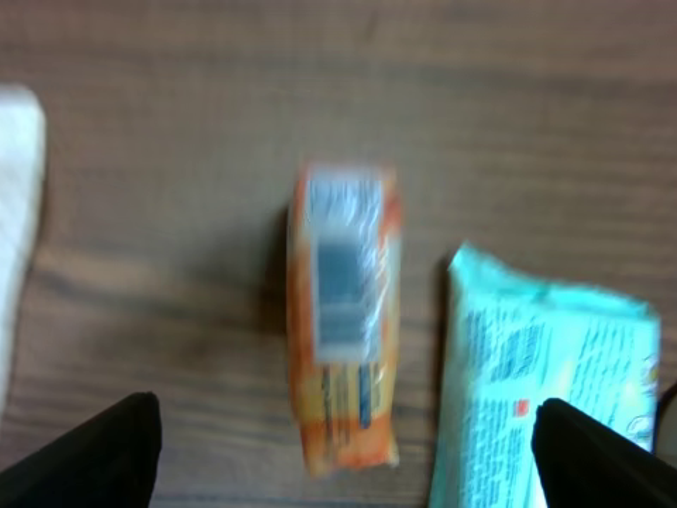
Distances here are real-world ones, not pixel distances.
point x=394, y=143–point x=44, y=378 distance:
142 mm
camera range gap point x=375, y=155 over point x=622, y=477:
106 mm
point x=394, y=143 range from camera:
172 mm
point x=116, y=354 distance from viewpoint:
149 mm
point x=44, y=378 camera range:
145 mm
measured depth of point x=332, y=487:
156 mm
